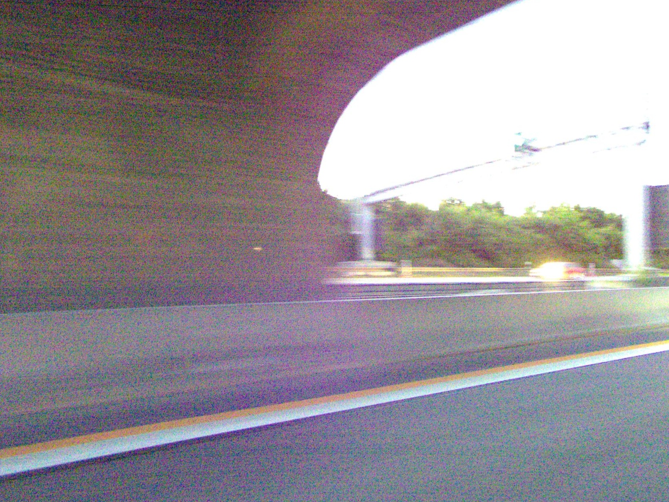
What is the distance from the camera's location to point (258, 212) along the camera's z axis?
310 inches

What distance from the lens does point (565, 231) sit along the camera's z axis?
4731cm

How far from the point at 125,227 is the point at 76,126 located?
1.54 metres

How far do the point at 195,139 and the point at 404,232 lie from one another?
36497 mm

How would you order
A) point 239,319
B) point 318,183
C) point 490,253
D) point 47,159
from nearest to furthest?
point 239,319
point 47,159
point 318,183
point 490,253

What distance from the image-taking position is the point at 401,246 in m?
39.9

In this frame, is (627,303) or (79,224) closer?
(79,224)

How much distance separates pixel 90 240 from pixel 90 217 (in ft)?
1.11

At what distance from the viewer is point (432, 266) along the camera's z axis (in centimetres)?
3976

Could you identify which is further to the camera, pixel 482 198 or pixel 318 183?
pixel 482 198

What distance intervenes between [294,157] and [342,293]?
270 cm

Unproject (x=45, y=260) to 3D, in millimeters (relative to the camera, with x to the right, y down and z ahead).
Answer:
(-4188, 135, 6453)

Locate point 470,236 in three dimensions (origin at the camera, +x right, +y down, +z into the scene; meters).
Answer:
(14.48, -1.41, 44.05)

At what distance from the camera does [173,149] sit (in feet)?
23.5

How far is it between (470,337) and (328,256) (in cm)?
323

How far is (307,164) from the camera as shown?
8.24 meters

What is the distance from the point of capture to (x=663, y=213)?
634 inches

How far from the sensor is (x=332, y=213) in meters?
8.58

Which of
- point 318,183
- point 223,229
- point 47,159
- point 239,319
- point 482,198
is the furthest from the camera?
point 482,198

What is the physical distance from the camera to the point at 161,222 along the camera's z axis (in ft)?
23.5

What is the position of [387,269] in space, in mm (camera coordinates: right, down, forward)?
(4208, 1402, 32952)

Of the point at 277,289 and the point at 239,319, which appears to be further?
the point at 277,289

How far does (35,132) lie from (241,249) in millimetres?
3345
